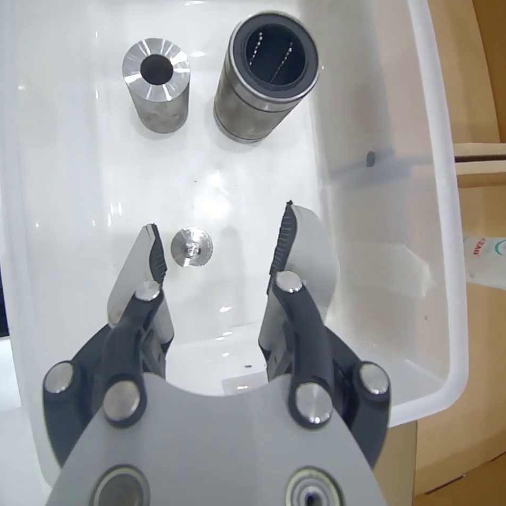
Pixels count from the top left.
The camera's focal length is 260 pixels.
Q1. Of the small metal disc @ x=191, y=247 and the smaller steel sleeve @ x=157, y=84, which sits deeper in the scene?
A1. The small metal disc is further.

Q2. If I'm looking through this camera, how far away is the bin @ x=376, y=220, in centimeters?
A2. About 16.0cm from the camera.

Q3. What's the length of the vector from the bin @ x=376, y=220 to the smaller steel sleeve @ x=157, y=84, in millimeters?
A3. Somewhere around 159mm.

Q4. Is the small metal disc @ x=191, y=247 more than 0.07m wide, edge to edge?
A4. Nope

